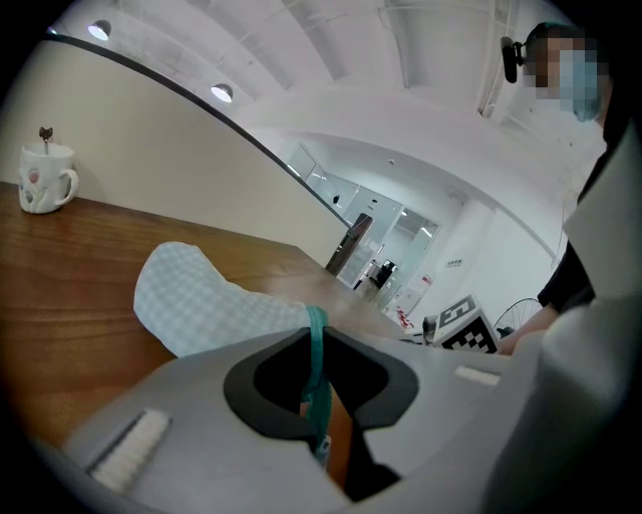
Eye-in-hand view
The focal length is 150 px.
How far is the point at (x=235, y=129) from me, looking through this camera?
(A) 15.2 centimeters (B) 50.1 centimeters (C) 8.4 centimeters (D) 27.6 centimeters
D
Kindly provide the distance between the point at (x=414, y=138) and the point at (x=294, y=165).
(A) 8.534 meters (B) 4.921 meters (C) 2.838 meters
C
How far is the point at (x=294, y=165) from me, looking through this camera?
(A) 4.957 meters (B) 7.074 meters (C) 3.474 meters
C
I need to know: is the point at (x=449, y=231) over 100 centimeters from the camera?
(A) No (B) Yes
B
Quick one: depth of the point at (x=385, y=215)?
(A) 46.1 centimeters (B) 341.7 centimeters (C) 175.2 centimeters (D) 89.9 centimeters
B
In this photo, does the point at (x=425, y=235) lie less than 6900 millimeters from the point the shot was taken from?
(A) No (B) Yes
B
